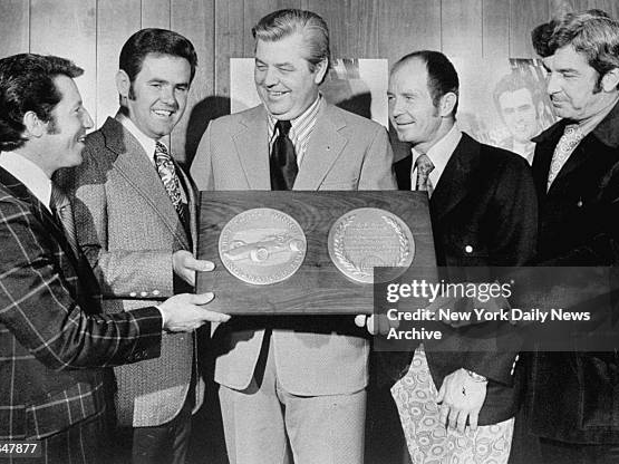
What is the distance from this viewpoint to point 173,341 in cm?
166

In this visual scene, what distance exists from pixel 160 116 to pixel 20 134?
0.36m

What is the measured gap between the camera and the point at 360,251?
5.27 feet

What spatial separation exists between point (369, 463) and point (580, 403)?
21.0 inches

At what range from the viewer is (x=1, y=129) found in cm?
142

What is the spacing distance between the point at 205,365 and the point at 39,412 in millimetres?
417

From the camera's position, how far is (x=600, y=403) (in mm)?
1746

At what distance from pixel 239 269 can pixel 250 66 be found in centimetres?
51

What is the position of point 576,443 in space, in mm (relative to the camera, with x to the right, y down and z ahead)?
(653, 518, 1752)

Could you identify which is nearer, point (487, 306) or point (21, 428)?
point (21, 428)

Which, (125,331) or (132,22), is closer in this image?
(125,331)

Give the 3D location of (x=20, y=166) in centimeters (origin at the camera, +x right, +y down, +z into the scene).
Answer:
(-57, -13, 142)

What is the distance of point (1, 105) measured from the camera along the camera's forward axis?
1.42 m

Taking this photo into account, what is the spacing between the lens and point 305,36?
1722 mm

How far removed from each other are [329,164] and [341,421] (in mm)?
594

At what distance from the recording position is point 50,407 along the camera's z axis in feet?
4.58

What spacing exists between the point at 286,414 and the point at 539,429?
63 cm

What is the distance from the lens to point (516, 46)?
5.90ft

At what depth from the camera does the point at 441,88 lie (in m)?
1.76

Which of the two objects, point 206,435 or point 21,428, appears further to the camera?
point 206,435

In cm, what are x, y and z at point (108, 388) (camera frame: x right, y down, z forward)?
(-45, 35, 162)
